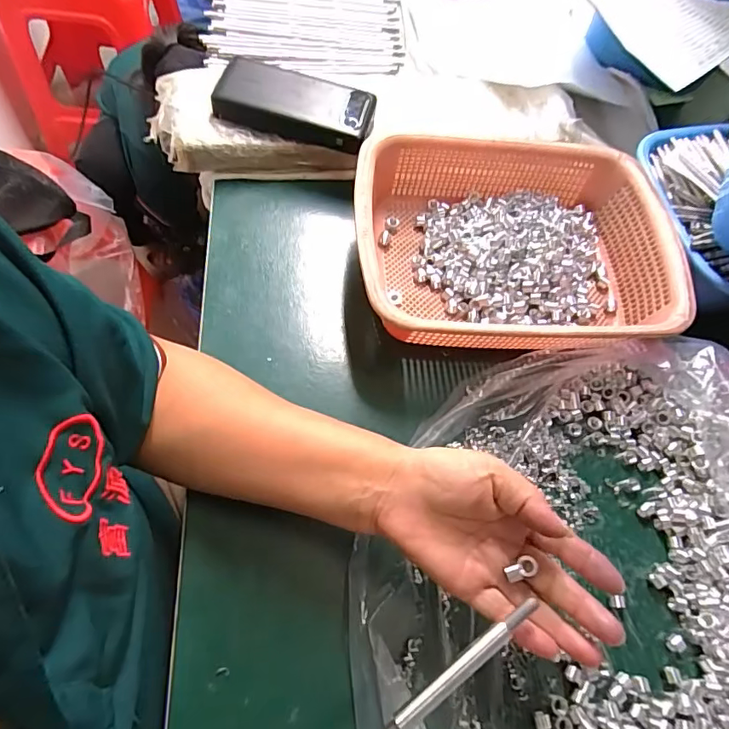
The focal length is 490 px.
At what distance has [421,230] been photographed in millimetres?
511

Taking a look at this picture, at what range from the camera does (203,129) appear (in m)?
0.480

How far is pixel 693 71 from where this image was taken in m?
0.544

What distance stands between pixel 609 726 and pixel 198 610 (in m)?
0.302

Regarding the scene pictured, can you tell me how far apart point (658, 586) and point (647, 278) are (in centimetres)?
27.3

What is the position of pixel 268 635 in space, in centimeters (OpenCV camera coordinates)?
(-7.0, 19.8, 36.0)

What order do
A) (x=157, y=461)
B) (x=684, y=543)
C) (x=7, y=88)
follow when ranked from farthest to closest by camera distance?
(x=7, y=88)
(x=684, y=543)
(x=157, y=461)

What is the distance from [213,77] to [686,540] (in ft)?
1.998

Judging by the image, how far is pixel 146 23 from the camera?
1.036 m

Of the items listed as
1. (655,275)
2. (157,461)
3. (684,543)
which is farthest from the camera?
(655,275)

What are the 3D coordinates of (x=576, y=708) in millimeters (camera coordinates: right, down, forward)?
(151, 244, 350)

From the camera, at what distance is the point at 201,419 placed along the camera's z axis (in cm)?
33.4

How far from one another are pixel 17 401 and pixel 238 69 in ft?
1.412

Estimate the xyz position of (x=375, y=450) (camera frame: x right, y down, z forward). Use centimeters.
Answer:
(0.8, 5.7, 33.0)

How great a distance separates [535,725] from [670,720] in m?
0.099

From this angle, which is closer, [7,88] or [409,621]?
[409,621]

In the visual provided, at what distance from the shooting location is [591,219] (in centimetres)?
53.0

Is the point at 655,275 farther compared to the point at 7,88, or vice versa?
the point at 7,88

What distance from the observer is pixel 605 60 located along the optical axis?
65.1 cm

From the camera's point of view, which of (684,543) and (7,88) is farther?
(7,88)

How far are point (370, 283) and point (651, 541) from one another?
1.041ft

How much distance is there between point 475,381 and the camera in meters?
0.445

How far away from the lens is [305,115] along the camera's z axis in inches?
18.86
